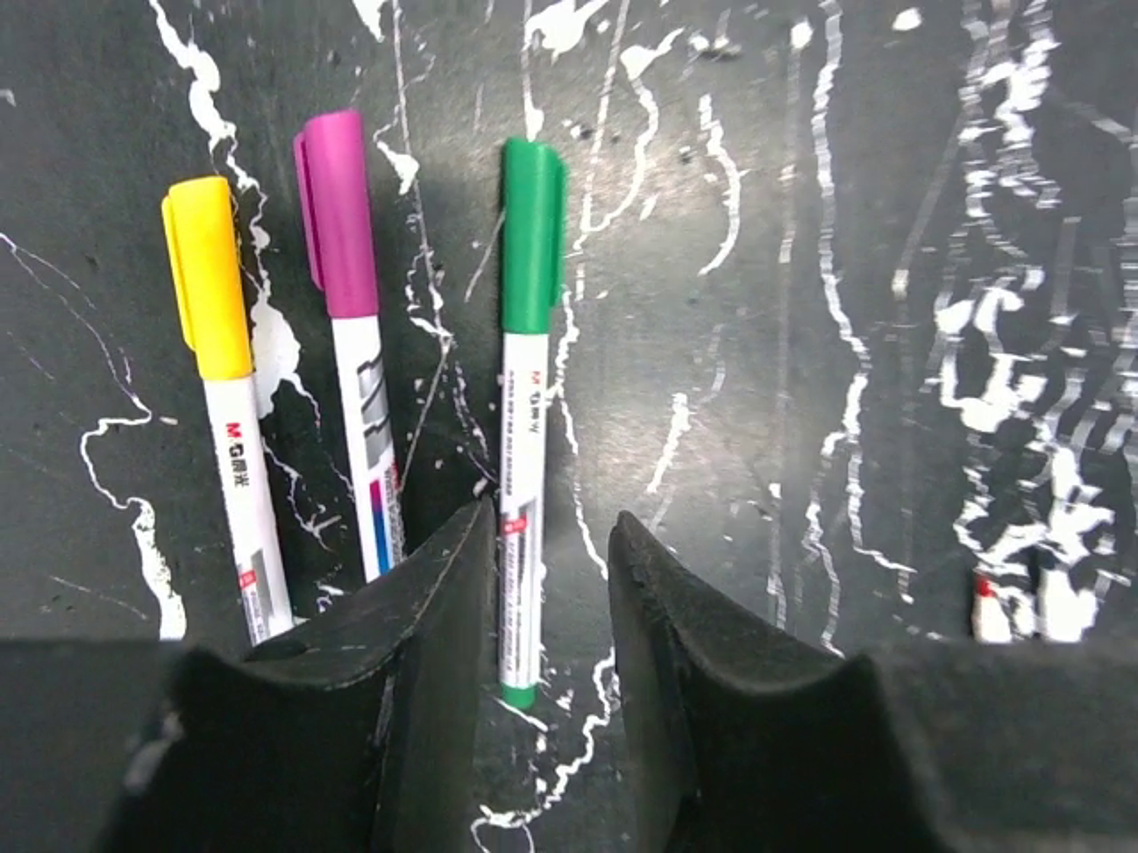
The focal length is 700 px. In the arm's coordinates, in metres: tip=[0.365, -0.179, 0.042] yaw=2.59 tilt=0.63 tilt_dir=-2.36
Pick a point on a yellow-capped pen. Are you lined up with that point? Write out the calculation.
Yellow-capped pen: pixel (196, 205)
Where the gripper would land if it went straight down: (533, 482)
Offset right in the picture ≈ -0.069 m
Offset up in the picture ≈ 0.064 m
Picture right, in the arm's axes = (cos(yaw), sin(yaw)) = (cos(2.59), sin(2.59)) = (-0.852, 0.524)
Picture up, in the arm's axes = (-sin(yaw), cos(yaw)) = (-0.524, -0.852)
Move = offset right × picture right + offset up × picture up = -0.069 × (-0.852, 0.524) + 0.064 × (-0.524, -0.852) = (0.025, -0.091) m
New position = tip + move = (0.365, -0.179) + (0.025, -0.091) = (0.390, -0.270) m
Length of the move = √(0.025² + (-0.091)²) = 0.094 m
Lined up (within 0.02 m)? 0.094 ≥ 0.02, so no
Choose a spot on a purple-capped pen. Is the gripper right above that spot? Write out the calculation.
Purple-capped pen: pixel (329, 143)
Where the gripper would land if it went straight down: (533, 482)
Offset right in the picture ≈ -0.042 m
Offset up in the picture ≈ 0.076 m
Picture right, in the arm's axes = (cos(yaw), sin(yaw)) = (cos(2.59), sin(2.59)) = (-0.852, 0.524)
Picture up, in the arm's axes = (-sin(yaw), cos(yaw)) = (-0.524, -0.852)
Move = offset right × picture right + offset up × picture up = -0.042 × (-0.852, 0.524) + 0.076 × (-0.524, -0.852) = (-0.004, -0.087) m
New position = tip + move = (0.365, -0.179) + (-0.004, -0.087) = (0.361, -0.266) m
Length of the move = √((-0.004)² + (-0.087)²) = 0.087 m
Lined up (within 0.02 m)? 0.087 ≥ 0.02, so no
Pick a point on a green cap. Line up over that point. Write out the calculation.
Green cap: pixel (536, 169)
Where the gripper would land if it went straight down: (533, 482)
Offset right in the picture ≈ 0.000 m
Offset up in the picture ≈ 0.073 m
Picture right, in the arm's axes = (cos(yaw), sin(yaw)) = (cos(2.59), sin(2.59)) = (-0.852, 0.524)
Picture up, in the arm's axes = (-sin(yaw), cos(yaw)) = (-0.524, -0.852)
Move = offset right × picture right + offset up × picture up = 0.000 × (-0.852, 0.524) + 0.073 × (-0.524, -0.852) = (-0.038, -0.062) m
New position = tip + move = (0.365, -0.179) + (-0.038, -0.062) = (0.327, -0.241) m
Length of the move = √((-0.038)² + (-0.062)²) = 0.073 m
Lined up to begin with (within 0.02 m)? 0.073 ≥ 0.02, so no
